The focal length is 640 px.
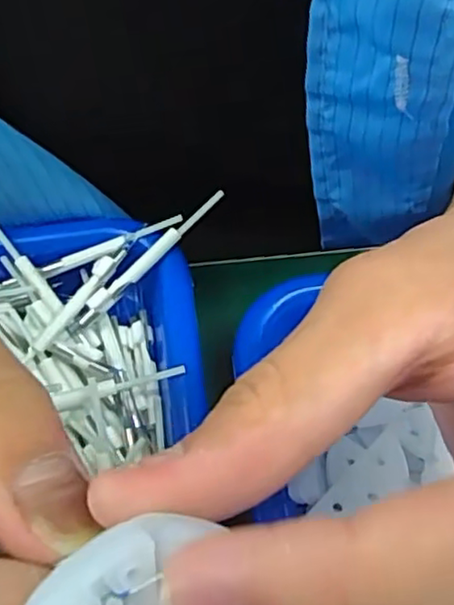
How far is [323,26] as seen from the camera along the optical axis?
0.17 metres

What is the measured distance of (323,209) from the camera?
25.3cm

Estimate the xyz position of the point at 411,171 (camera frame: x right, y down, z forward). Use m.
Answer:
(0.067, -0.047, 0.226)

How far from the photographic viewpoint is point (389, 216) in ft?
0.83

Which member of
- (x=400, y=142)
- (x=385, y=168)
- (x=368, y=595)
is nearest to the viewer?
(x=368, y=595)

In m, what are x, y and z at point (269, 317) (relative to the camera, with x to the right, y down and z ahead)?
(0.016, 0.005, 0.229)

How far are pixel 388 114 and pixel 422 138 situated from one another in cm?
1.4

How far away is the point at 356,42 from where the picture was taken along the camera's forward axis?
169 mm

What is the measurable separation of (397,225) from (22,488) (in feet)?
0.65

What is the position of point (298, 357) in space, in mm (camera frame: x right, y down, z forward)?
(12, 9, 108)

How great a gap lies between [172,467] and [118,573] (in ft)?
0.05

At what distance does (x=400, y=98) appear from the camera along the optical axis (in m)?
0.18

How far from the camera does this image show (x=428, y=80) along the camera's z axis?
16.5cm

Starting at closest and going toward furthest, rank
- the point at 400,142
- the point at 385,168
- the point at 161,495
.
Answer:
1. the point at 161,495
2. the point at 400,142
3. the point at 385,168

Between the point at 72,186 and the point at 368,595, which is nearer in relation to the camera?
the point at 368,595

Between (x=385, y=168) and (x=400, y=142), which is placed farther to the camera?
(x=385, y=168)

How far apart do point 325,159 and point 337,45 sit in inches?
2.26

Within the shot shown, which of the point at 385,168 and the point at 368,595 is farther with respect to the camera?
the point at 385,168

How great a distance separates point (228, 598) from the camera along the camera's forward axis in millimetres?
77

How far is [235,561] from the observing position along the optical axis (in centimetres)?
7.7

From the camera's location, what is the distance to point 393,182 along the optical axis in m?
0.23

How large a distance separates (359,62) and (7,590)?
0.15 metres

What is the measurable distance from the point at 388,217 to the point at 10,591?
20.2 centimetres
